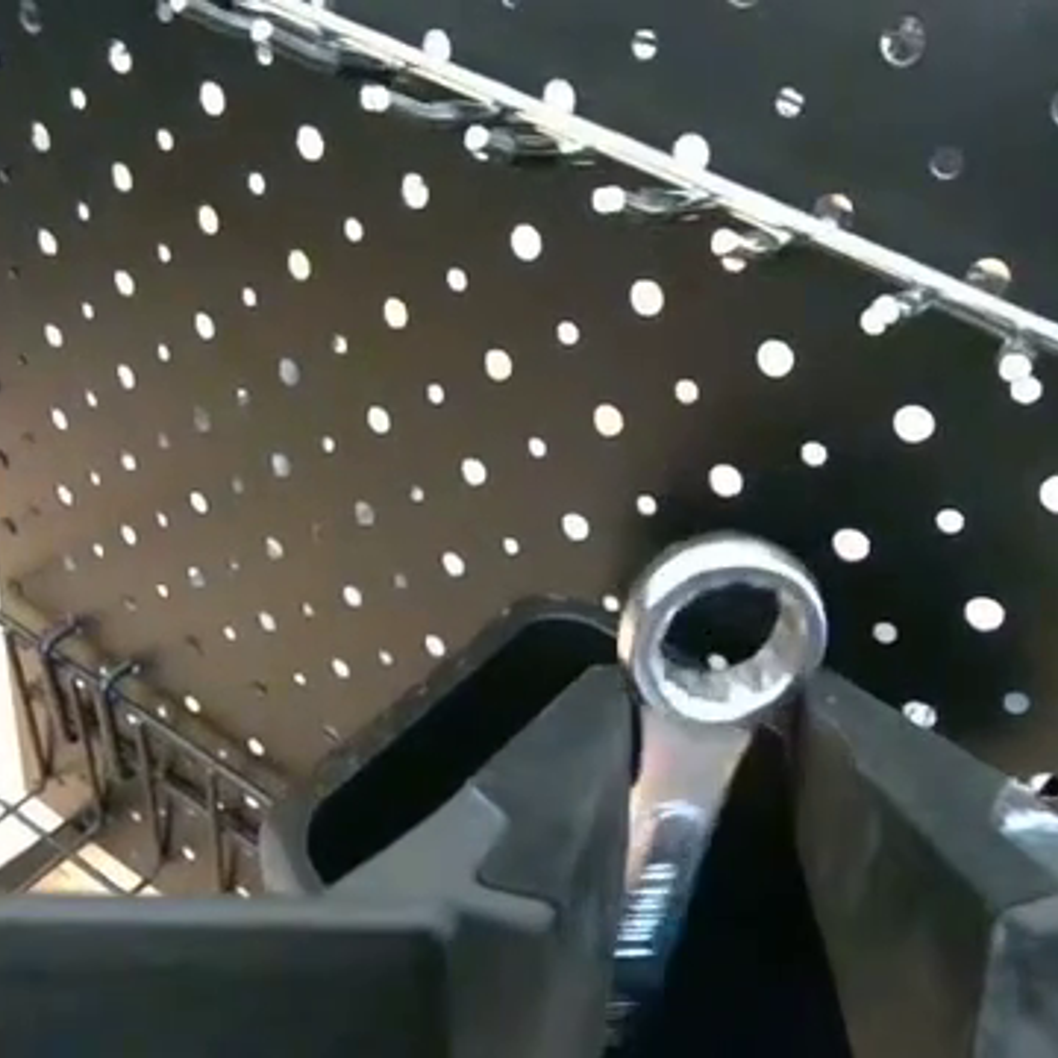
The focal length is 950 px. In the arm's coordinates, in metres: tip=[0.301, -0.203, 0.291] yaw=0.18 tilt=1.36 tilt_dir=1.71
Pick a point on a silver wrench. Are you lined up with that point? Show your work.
Silver wrench: at (712, 642)
Spot straight below the gripper: (716, 696)
Gap right in the picture ≈ 0.000 m
Gap up in the picture ≈ 0.007 m
Picture right, in the arm's axes = (cos(yaw), sin(yaw)) = (cos(0.18), sin(0.18)) = (0.984, 0.179)
Picture up, in the arm's axes = (-sin(yaw), cos(yaw)) = (-0.179, 0.984)
Move = gap right × picture right + gap up × picture up = 0.000 × (0.984, 0.179) + 0.007 × (-0.179, 0.984) = (-0.001, 0.007) m
Target = tip + move = (0.301, -0.203) + (-0.001, 0.007) = (0.300, -0.196) m
Distance to move = √((-0.001)² + 0.007²) = 0.007 m
Lined up (within 0.02 m)? 0.007 < 0.02, so yes
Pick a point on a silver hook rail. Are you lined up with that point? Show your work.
Silver hook rail: at (677, 183)
Spot straight below the gripper: (716, 696)
Gap right in the picture ≈ -0.010 m
Gap up in the picture ≈ 0.081 m
Picture right, in the arm's axes = (cos(yaw), sin(yaw)) = (cos(0.18), sin(0.18)) = (0.984, 0.179)
Picture up, in the arm's axes = (-sin(yaw), cos(yaw)) = (-0.179, 0.984)
Move = gap right × picture right + gap up × picture up = -0.010 × (0.984, 0.179) + 0.081 × (-0.179, 0.984) = (-0.024, 0.078) m
Target = tip + move = (0.301, -0.203) + (-0.024, 0.078) = (0.277, -0.125) m
Distance to move = √((-0.024)² + 0.078²) = 0.082 m
Lined up (within 0.02 m)? 0.082 ≥ 0.02, so no
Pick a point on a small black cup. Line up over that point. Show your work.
Small black cup: at (448, 742)
Spot straight below the gripper: (716, 696)
Gap right in the picture ≈ -0.031 m
Gap up in the picture ≈ 0.036 m, ignoring height (the point only appears below the landing spot because of the viewpoint)
Picture right, in the arm's axes = (cos(yaw), sin(yaw)) = (cos(0.18), sin(0.18)) = (0.984, 0.179)
Picture up, in the arm's axes = (-sin(yaw), cos(yaw)) = (-0.179, 0.984)
Move = gap right × picture right + gap up × picture up = -0.031 × (0.984, 0.179) + 0.036 × (-0.179, 0.984) = (-0.037, 0.030) m
Target = tip + move = (0.301, -0.203) + (-0.037, 0.030) = (0.264, -0.173) m
Distance to move = √((-0.037)² + 0.030²) = 0.048 m
Already lined up (within 0.02 m)? 0.048 ≥ 0.02, so no
